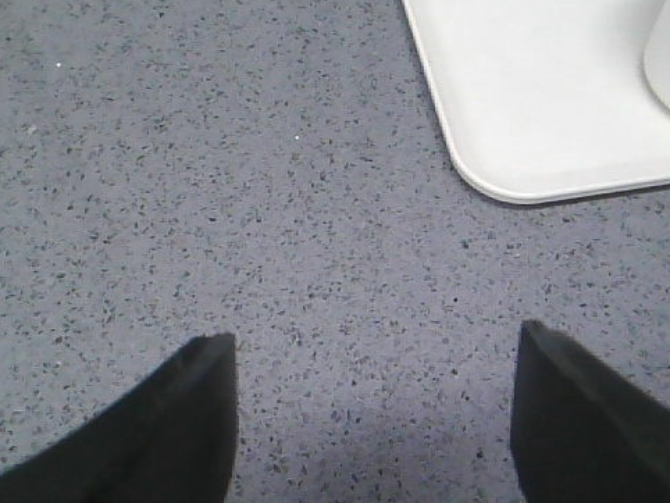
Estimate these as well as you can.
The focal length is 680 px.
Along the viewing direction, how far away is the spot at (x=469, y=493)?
I'd estimate 10.0 in.
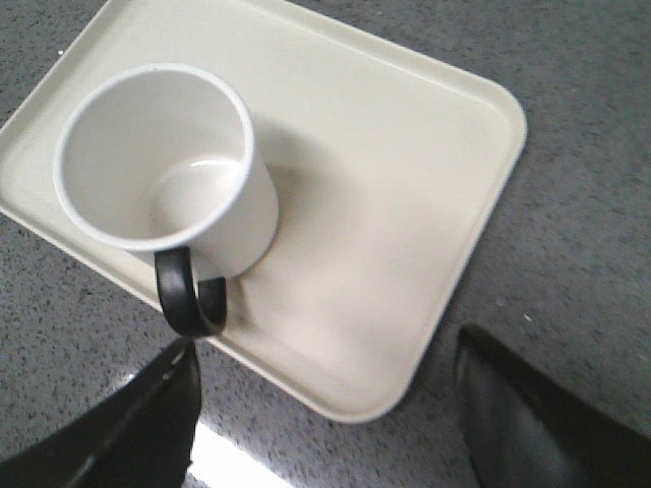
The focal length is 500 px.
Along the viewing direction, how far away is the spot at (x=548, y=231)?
I'd estimate 11.5 in.
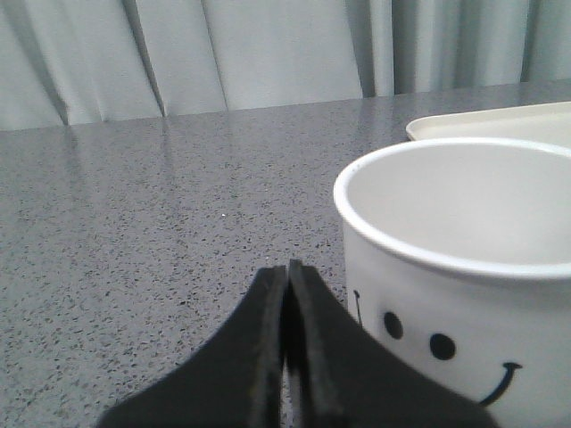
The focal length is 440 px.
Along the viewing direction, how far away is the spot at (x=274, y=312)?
I'd estimate 3.6 in.
